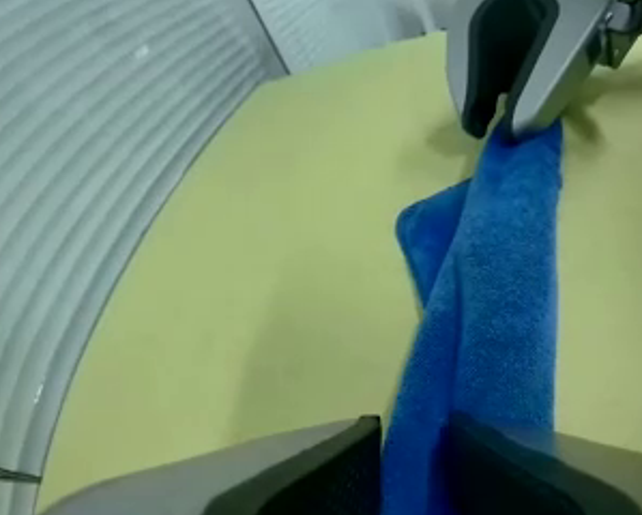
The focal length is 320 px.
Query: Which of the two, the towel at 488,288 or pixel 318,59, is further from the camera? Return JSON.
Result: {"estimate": "pixel 318,59"}
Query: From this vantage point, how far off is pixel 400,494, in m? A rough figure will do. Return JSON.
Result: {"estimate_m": 0.09}
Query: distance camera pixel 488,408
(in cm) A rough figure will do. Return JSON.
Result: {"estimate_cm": 10}
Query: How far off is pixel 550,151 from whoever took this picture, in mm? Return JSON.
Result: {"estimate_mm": 141}
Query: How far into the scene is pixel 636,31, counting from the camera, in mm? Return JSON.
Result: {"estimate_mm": 111}
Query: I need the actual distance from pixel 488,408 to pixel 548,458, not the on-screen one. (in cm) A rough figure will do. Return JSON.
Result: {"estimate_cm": 4}
